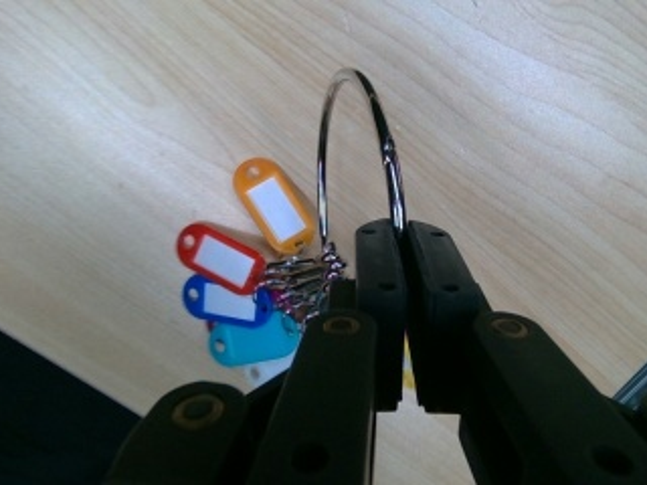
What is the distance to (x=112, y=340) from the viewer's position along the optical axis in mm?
227

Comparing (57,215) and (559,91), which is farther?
(57,215)

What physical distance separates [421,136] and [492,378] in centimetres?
15.6

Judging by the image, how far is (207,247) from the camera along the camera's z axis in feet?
0.674

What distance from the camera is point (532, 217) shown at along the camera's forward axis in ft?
0.677

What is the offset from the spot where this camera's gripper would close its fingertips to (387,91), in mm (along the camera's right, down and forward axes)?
(10, -74, 85)

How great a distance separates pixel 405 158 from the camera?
0.664 ft

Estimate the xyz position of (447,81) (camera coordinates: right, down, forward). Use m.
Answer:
(0.056, -0.073, 0.194)

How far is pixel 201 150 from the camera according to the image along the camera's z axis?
0.204m

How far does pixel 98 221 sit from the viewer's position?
21.3 centimetres

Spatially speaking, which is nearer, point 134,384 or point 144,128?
point 144,128

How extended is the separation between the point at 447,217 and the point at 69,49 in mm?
182

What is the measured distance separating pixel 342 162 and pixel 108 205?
11.0 cm

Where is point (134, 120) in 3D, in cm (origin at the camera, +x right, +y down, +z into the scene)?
(-8.3, -5.4, 20.3)

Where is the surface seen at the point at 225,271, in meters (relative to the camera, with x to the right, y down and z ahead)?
(-0.044, 0.013, 0.206)

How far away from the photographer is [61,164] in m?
0.208

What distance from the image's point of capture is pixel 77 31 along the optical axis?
0.640 feet

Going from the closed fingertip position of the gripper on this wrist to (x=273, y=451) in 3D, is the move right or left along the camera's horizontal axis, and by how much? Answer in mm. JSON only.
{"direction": "left", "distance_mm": 25}

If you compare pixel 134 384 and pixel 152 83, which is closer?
pixel 152 83

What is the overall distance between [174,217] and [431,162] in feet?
0.402

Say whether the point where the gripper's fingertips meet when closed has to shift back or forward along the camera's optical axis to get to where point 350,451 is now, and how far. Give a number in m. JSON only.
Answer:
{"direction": "back", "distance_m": 0.062}

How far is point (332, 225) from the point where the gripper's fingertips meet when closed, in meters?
0.102

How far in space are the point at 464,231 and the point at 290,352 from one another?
104mm

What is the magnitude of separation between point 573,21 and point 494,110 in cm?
5.2

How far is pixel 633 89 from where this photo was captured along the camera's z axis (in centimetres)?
19.2
